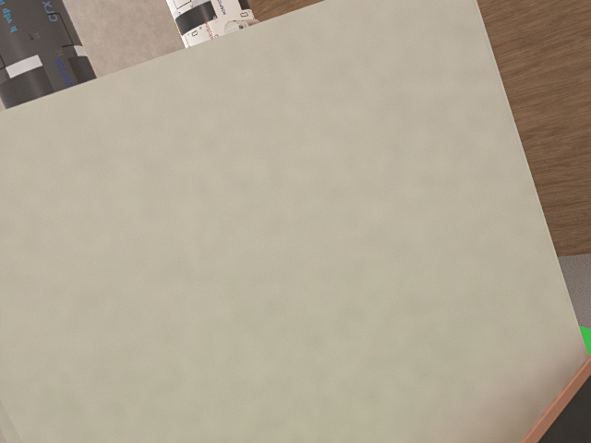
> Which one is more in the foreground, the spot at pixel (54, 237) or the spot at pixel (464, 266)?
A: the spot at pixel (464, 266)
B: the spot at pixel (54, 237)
B: the spot at pixel (54, 237)
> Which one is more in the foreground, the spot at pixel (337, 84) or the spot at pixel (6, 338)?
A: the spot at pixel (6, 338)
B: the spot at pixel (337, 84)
A: the spot at pixel (6, 338)
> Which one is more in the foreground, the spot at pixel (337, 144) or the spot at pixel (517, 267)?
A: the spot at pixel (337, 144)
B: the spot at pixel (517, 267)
A: the spot at pixel (337, 144)
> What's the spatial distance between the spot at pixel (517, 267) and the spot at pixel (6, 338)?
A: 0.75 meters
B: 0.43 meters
B: 0.43 meters
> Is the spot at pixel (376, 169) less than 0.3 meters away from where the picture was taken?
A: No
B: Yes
A: No
